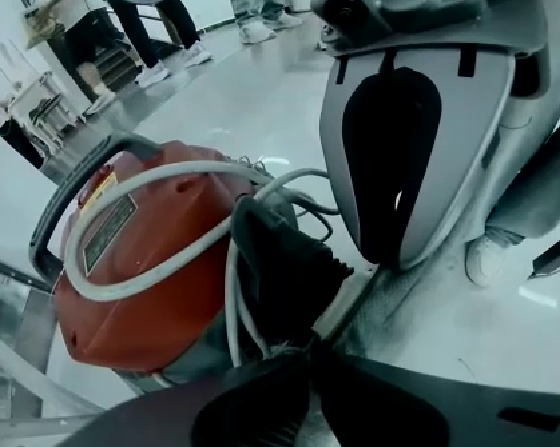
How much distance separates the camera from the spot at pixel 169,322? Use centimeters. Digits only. 10.4
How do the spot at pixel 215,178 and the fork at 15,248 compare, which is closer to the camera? Not found
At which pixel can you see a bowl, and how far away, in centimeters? No bowl in this image
